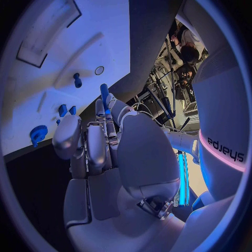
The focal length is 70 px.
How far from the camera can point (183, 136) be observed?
323mm

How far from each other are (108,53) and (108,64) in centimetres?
2.6

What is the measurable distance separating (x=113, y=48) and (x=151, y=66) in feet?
0.788

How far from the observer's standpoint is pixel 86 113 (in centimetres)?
30.3

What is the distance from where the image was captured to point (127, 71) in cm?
21.0

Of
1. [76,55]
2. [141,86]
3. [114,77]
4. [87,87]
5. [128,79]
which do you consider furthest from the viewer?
[141,86]

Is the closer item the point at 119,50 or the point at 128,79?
the point at 119,50

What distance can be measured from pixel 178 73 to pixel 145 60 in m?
2.952

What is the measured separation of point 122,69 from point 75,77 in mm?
132

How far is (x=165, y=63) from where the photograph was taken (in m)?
1.956

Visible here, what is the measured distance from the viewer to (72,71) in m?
0.087

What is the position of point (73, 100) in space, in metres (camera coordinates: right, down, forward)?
(-0.132, -0.053, 0.152)

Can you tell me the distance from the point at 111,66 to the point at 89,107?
179mm

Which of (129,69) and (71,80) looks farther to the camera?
(129,69)

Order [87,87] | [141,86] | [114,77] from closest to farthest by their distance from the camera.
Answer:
[87,87], [114,77], [141,86]

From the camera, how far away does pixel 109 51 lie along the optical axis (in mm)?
105

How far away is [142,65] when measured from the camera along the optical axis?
0.228m

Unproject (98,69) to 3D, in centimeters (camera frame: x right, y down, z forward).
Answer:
(-5.5, -9.6, 12.7)

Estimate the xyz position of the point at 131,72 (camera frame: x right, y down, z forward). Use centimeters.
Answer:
(2.7, -15.7, 23.1)

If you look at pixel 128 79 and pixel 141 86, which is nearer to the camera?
pixel 128 79

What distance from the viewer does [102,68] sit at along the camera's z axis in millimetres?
132

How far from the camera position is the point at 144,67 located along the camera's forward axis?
0.795 feet

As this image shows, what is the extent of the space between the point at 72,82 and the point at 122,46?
0.380ft
